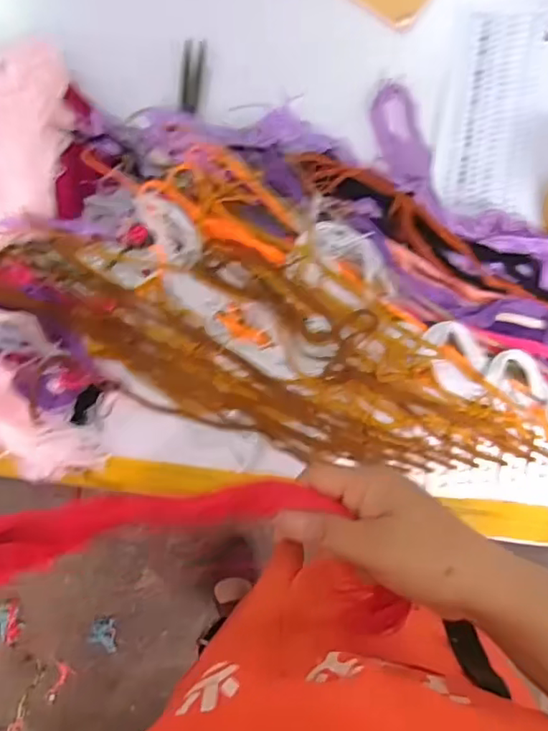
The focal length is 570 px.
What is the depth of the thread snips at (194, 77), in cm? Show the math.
Opposite edges: (196, 41), (189, 114)
Real size ≈ 8.9 cm
Size in the image = sqrt((196 - 189)^2 + (114 - 41)^2) = 73 px
Distance = focal length * real size / size in the image = 570 * 8.9 / 73 = 69.5 cm
